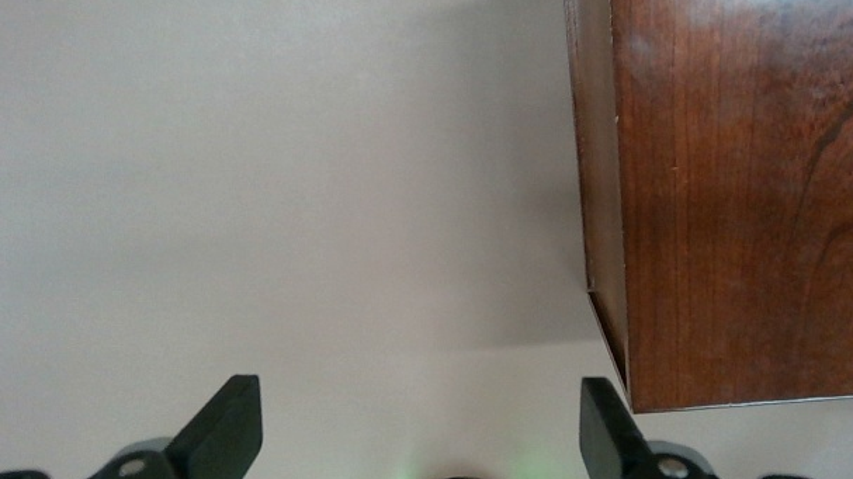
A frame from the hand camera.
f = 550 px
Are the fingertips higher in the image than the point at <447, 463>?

yes

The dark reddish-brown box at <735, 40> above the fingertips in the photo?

yes

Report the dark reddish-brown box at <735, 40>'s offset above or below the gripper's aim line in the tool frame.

14.7 cm up

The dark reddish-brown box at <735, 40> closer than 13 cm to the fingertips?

no

